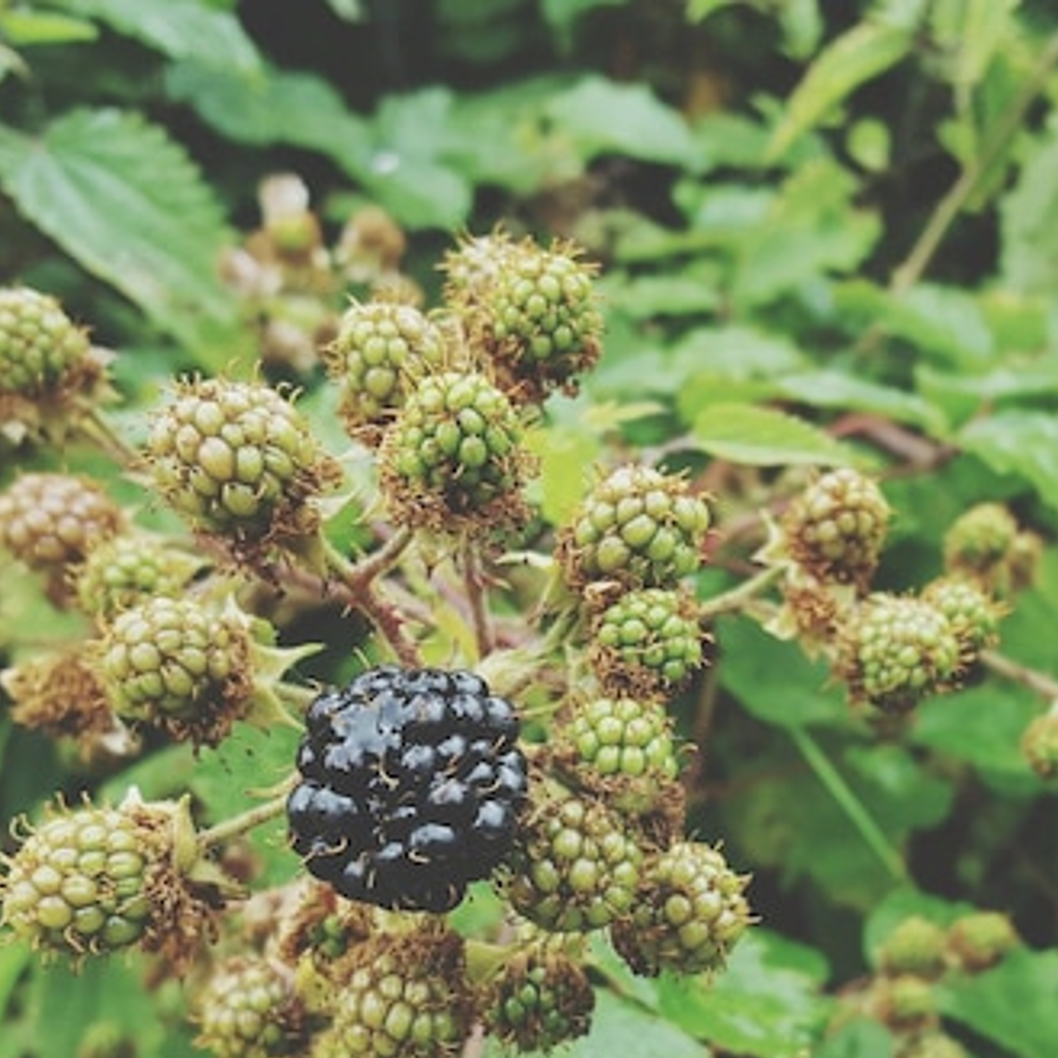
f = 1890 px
The unripe green blackberry at (94,879) has a depth from the camera of 0.16 m.
The ripe blackberry at (406,786) is approximately 0.02 m in width.
Measured in 3D, the distance from the unripe green blackberry at (94,879) to the ripe blackberry at (406,786) is 0.03 m.
